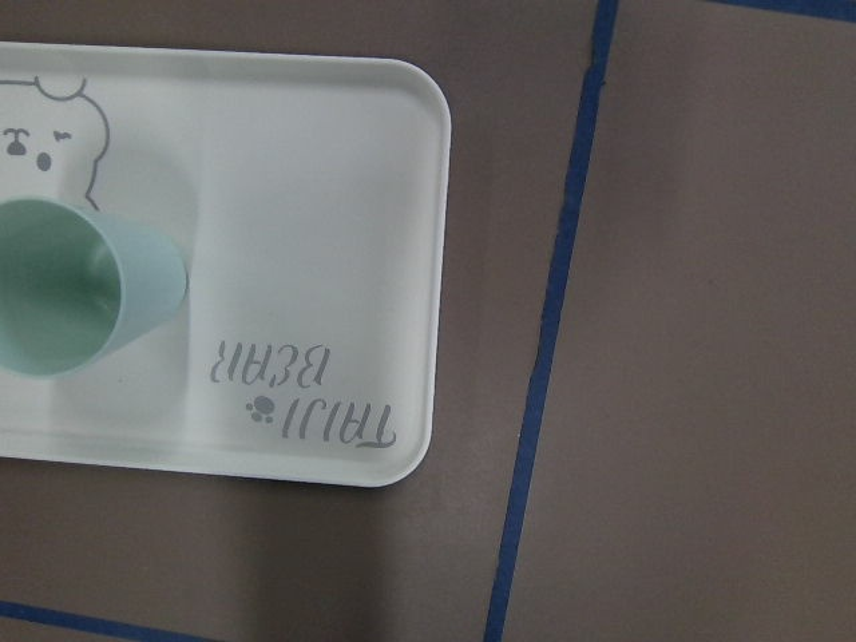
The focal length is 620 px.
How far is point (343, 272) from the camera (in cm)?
33.0
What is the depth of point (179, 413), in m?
0.344
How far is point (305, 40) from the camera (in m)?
0.318
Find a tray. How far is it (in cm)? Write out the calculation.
Position in the image: (292, 173)
Endpoints: (207, 472), (227, 53)
Size in the image = sqrt((227 - 207)^2 + (472 - 53)^2) = 419 px
True size ≈ 22.3 cm
Distance from the camera = focal length * true size / size in the image = 620 * 22.3 / 419 = 33.0 cm
